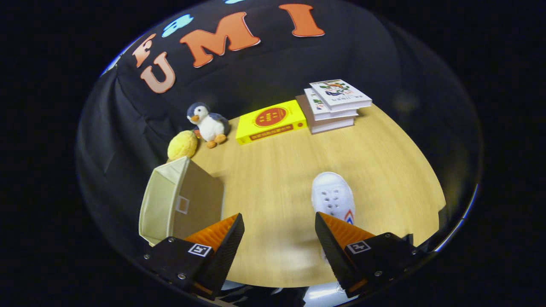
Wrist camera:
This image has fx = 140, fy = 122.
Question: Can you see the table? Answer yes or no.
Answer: Yes.

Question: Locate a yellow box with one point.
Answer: (271, 121)

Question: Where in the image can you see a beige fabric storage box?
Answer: (179, 200)

